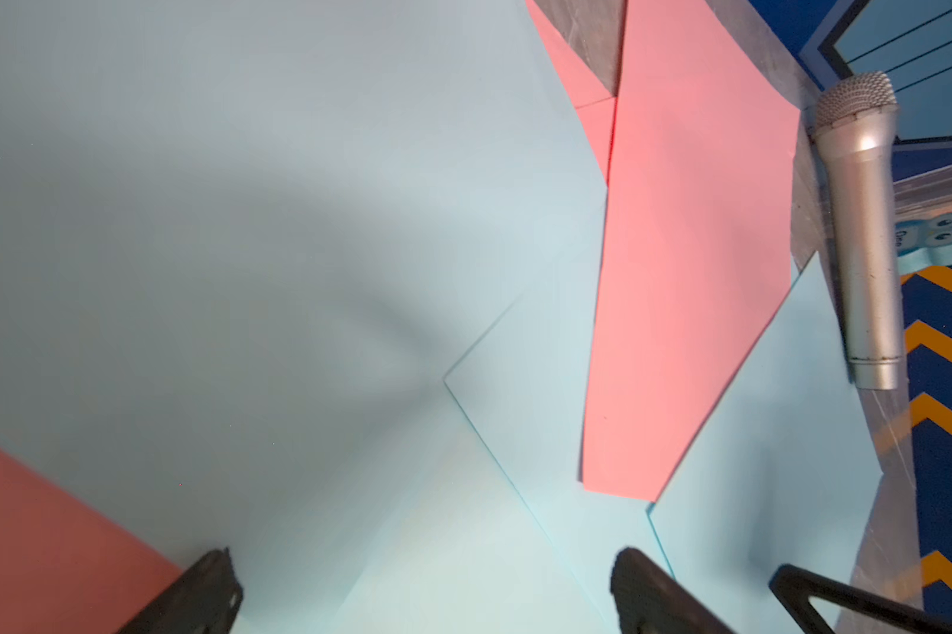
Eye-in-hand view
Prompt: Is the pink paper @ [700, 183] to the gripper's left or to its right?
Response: Right

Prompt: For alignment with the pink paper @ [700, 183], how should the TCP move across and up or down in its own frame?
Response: Right by 16.5 cm and up by 6.2 cm

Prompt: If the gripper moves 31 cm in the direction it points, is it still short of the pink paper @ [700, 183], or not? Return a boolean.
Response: False

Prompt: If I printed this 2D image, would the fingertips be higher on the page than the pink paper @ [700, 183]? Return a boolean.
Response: False

